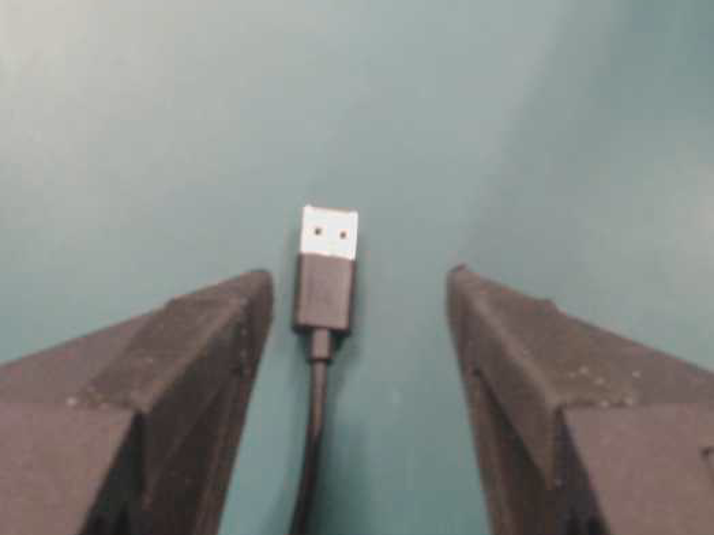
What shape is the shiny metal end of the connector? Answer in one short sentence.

The metal end is rectangular.

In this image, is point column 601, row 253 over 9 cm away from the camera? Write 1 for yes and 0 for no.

1

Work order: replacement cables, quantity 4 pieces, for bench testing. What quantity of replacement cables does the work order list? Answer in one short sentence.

The work order lists 4 pieces.

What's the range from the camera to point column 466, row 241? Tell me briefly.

17.7 cm from the camera.

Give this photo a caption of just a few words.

USB plug between two gripper fingers

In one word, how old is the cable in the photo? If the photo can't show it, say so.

Unknown

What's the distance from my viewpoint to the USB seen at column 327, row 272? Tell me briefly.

16.3 cm, roughly.

